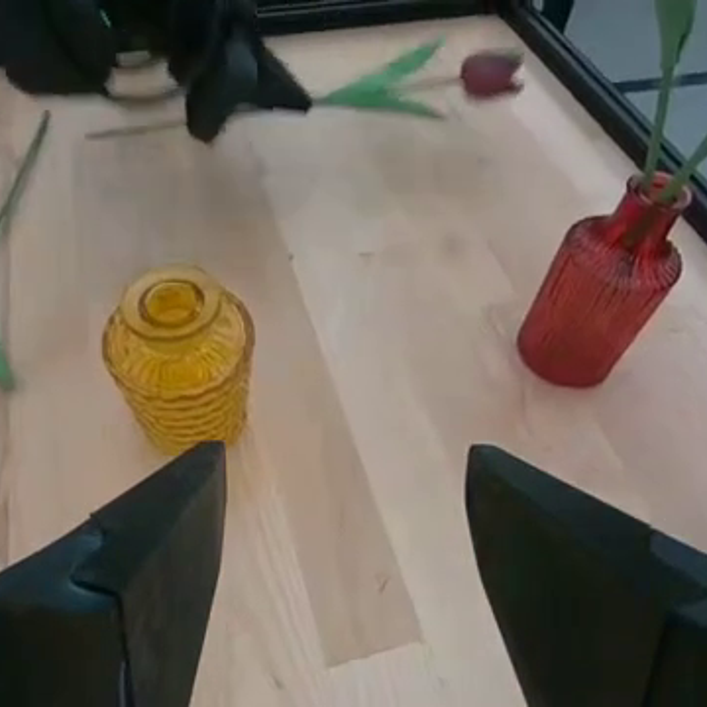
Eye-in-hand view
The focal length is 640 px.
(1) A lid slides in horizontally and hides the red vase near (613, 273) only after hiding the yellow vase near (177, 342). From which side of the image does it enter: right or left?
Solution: Left.
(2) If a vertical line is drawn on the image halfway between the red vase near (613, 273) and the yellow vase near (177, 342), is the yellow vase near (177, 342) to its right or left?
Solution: Left.
